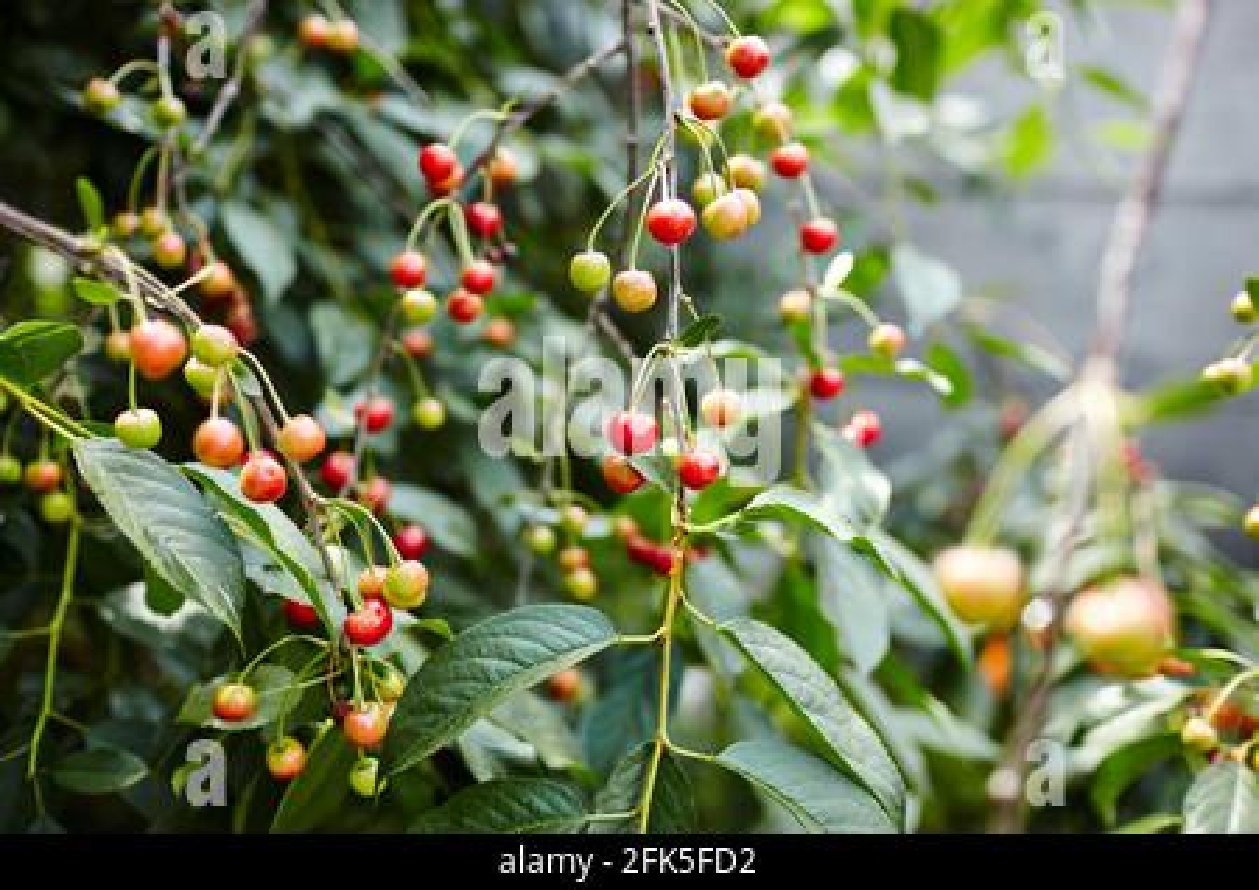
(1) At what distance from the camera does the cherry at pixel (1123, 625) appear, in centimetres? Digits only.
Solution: 27.6
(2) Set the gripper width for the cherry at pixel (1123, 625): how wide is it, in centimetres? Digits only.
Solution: 1.5
